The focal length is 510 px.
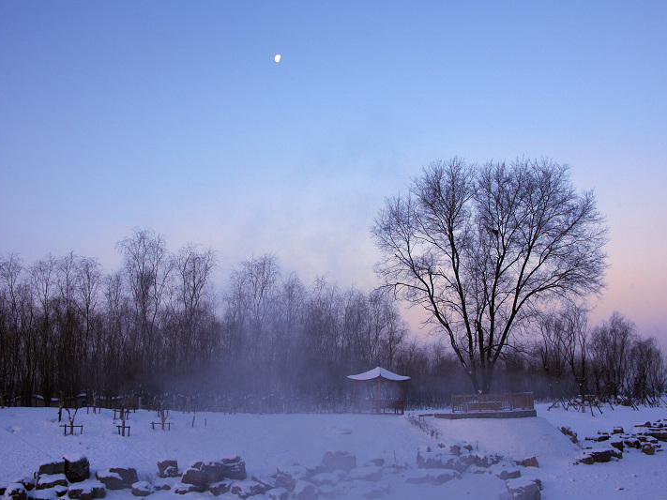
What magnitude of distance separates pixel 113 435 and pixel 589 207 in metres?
22.9

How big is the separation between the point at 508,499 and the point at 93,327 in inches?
1044

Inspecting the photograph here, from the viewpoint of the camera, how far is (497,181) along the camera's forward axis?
26226 mm

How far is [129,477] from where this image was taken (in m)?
14.5

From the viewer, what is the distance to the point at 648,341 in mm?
58326

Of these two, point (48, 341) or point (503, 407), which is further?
point (48, 341)

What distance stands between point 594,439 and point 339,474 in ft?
40.9

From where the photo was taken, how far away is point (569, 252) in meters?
24.3

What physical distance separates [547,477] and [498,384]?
38548 millimetres

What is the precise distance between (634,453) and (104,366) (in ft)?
89.7

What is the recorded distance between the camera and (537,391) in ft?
173

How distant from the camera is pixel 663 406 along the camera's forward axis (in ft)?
129

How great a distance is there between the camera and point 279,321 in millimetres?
35580

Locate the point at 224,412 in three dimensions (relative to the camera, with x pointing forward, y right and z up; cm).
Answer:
(2698, -572, -855)

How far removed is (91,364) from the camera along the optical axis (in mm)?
29926

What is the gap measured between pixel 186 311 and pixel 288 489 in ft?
67.6

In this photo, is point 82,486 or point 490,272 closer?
point 82,486

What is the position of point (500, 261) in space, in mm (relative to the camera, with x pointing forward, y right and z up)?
(24868, 8126, -553)

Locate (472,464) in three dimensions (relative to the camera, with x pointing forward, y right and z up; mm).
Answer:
(16852, 4578, -7083)

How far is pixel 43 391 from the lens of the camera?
2706cm

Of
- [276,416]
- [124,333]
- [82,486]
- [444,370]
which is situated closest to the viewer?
[82,486]

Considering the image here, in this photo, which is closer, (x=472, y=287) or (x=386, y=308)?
(x=472, y=287)

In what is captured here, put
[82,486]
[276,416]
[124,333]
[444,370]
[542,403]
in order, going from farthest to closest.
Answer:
[444,370] → [542,403] → [124,333] → [276,416] → [82,486]
